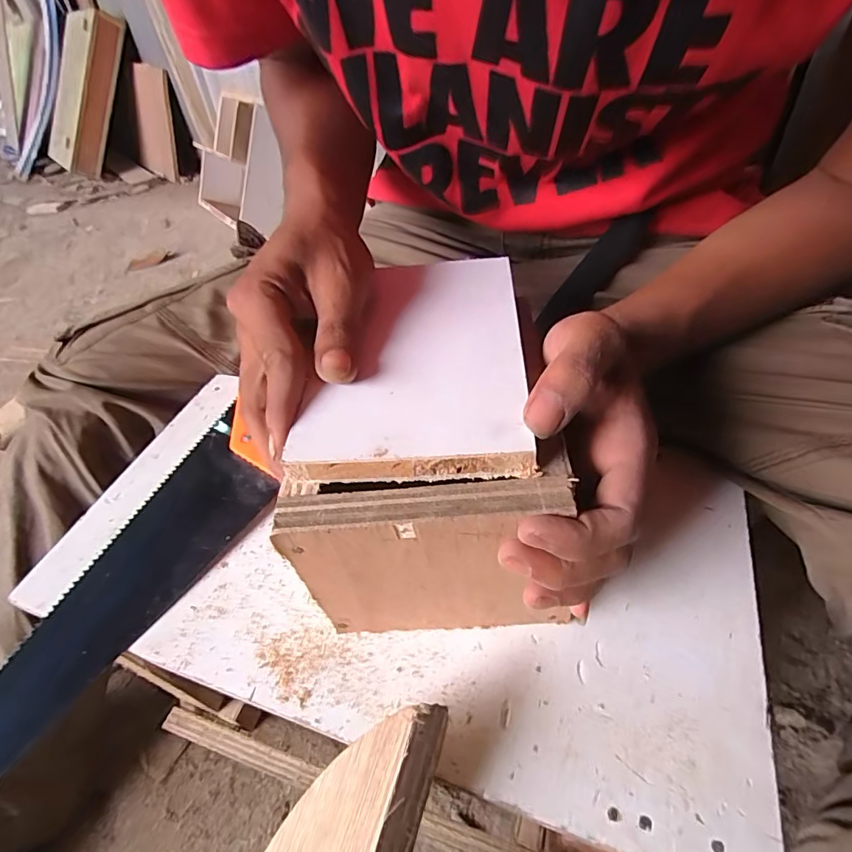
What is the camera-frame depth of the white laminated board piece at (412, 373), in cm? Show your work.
Edge pixels: (284, 444), (536, 444)
True size parallel to the image plane ≈ 12.9 cm
Size in the image = 536 − 284 = 252 px
Focal length ≈ 470 px
Depth = focal length × true size ÷ size in the image = 470 × 12.9 ÷ 252 = 24.1 cm
